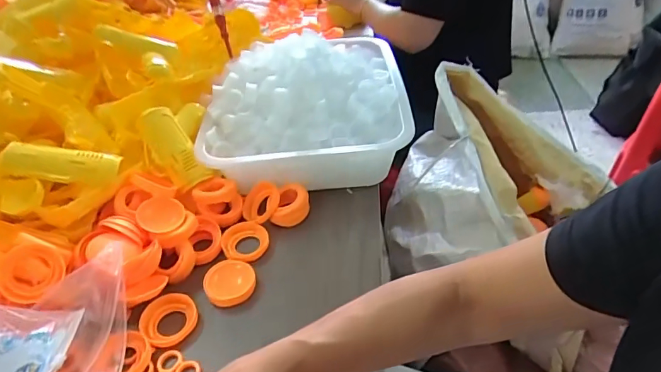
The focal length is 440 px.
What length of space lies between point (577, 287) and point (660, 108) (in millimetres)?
1383

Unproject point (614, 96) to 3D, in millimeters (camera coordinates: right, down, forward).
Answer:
(1103, -347, 1728)

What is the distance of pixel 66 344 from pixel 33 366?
0.099 ft

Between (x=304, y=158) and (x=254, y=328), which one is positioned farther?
(x=304, y=158)

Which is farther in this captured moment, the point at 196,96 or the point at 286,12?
the point at 286,12

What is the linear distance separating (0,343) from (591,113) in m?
2.05

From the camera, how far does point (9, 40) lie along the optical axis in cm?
70.5

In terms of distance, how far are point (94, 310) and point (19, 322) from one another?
6.2 cm

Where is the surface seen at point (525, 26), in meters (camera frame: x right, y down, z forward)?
(1.006, -0.826, 2.296)

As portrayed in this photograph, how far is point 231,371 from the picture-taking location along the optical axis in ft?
1.03

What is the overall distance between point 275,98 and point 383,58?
24.2 cm

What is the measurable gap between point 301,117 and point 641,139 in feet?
4.18

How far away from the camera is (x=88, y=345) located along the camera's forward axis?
17.25 inches

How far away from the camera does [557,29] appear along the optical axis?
2183 mm

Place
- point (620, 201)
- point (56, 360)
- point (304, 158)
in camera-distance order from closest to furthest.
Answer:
1. point (620, 201)
2. point (56, 360)
3. point (304, 158)

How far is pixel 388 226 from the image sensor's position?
2.300 ft

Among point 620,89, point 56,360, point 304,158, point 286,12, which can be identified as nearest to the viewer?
point 56,360

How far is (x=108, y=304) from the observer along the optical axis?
17.92 inches

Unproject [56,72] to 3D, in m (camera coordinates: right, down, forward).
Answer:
(-0.404, -0.167, 0.655)

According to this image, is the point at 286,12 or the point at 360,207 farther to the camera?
the point at 286,12

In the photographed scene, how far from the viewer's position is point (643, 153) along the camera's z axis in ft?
4.66

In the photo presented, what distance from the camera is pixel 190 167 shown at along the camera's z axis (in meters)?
0.59

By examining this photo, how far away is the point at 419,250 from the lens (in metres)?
0.61
